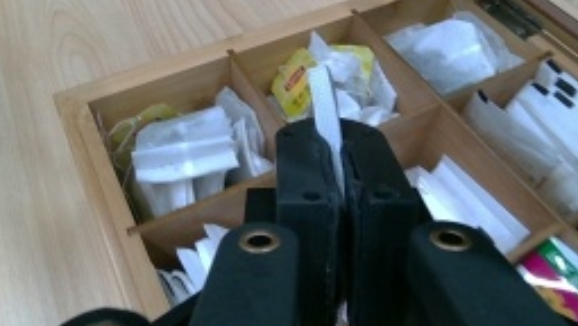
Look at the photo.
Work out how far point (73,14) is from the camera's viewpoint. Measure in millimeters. roughly 352 millimeters
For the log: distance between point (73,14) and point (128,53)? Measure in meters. roughly 0.063 meters
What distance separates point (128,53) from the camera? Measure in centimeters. roughly 33.0 centimeters
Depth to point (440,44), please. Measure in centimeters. roughly 25.3 centimeters
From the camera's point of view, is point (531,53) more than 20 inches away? nope
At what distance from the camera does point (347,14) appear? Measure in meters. roughly 0.247 meters
